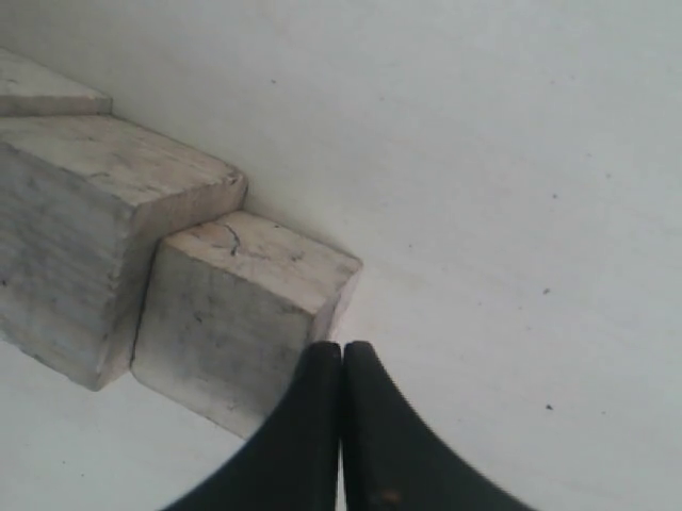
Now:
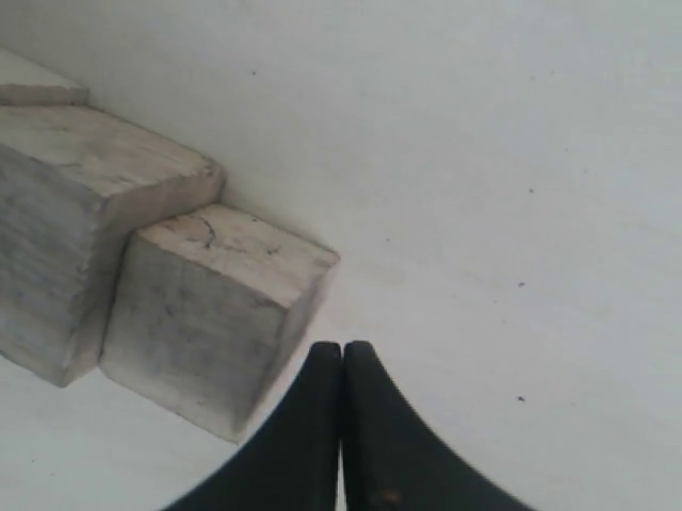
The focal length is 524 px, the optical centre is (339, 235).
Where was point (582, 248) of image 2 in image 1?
[608, 250]
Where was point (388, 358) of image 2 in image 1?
[412, 362]
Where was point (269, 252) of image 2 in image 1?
[293, 259]
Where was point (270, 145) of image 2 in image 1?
[292, 151]
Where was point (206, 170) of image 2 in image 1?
[229, 178]
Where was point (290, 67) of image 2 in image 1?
[311, 74]
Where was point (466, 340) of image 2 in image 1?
[490, 343]
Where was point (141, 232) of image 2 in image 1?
[168, 240]
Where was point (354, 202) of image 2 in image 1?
[376, 207]
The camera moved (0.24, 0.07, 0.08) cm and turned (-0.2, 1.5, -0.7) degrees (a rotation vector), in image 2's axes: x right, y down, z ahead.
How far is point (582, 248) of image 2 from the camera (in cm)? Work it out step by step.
Match in image 1: (608, 250)
Lens distortion: small
Without the rotation = (608, 250) rotated by (0.2, -1.5, 0.7) degrees = (591, 251)
Shift in x = 591 - 582 = 9 px, too small to triangulate
Depth ≈ 12.1 cm
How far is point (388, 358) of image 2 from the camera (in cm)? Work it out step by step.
Match in image 1: (412, 362)
Lens distortion: small
Without the rotation = (412, 362) rotated by (0.2, -1.5, 0.7) degrees = (396, 360)
Shift in x = 396 - 388 = 8 px, too small to triangulate
Depth ≈ 14.3 cm
